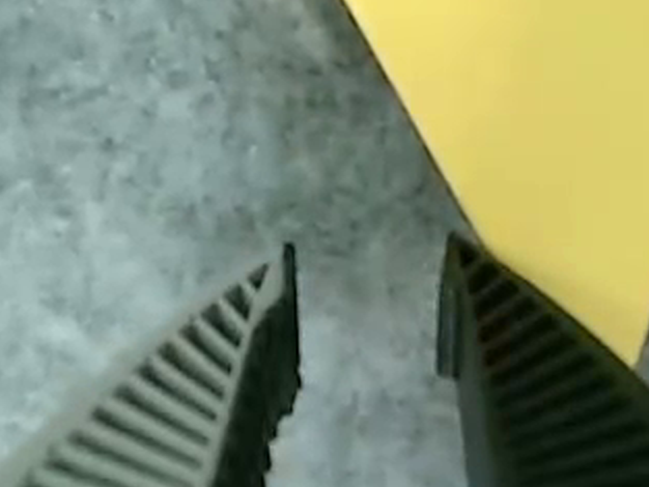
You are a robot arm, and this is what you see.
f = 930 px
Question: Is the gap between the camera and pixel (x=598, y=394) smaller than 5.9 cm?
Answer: Nope

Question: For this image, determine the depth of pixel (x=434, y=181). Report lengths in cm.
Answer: It's 12.9 cm away.

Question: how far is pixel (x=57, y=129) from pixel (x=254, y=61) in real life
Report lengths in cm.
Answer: About 2.8 cm.

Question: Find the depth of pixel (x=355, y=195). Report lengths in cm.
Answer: Its depth is about 12.9 cm.

